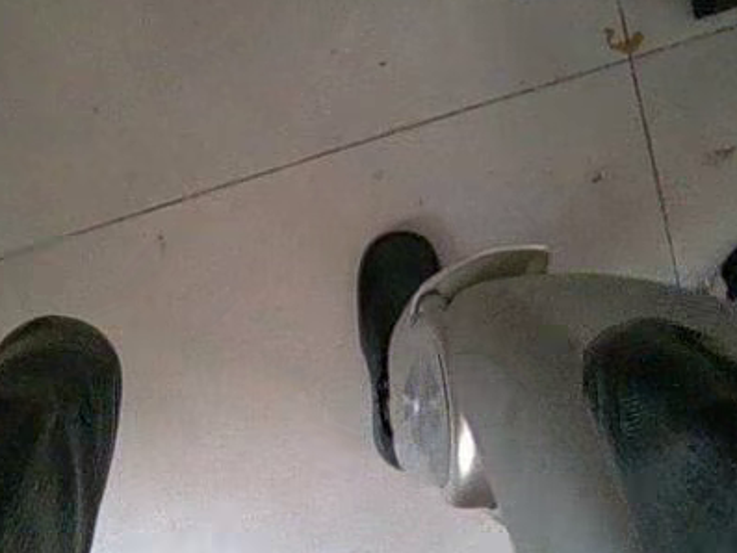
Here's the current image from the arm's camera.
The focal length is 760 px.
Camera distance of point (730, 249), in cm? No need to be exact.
63cm
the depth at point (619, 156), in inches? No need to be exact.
24in
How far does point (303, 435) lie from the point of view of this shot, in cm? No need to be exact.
63cm
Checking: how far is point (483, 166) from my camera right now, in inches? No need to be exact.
24in
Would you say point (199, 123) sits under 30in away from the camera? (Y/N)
Y
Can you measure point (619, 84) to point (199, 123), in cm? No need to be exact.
32cm
